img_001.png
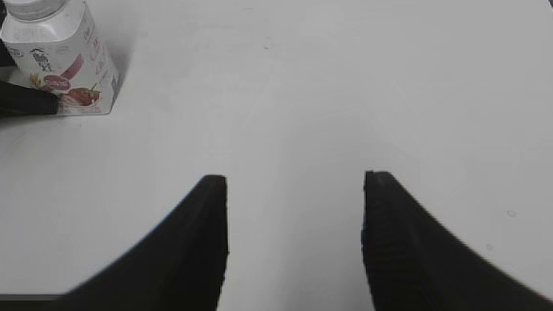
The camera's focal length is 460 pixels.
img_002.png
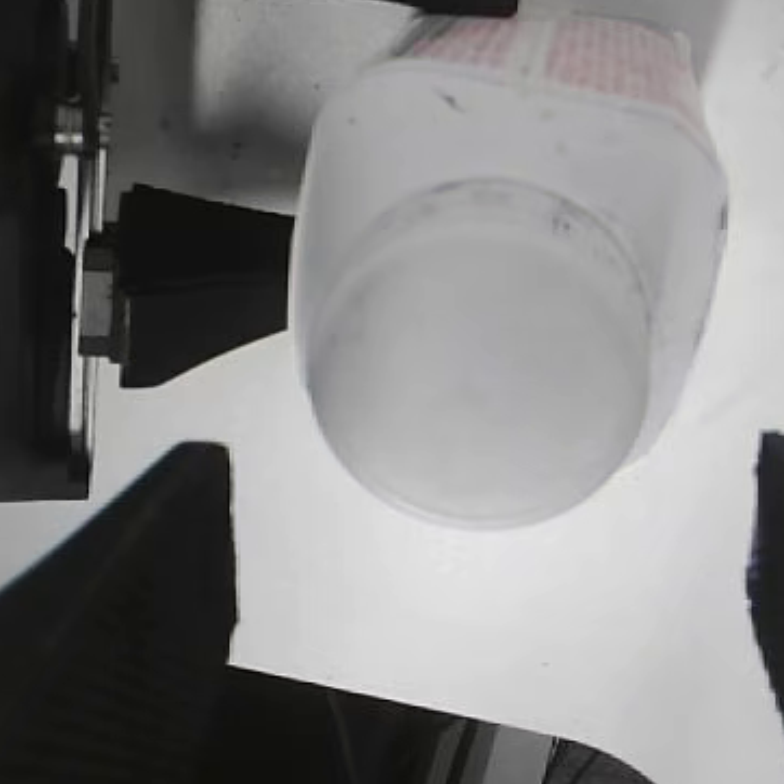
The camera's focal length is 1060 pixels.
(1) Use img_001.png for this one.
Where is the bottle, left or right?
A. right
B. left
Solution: B
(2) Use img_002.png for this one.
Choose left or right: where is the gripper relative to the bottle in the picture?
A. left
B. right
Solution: A
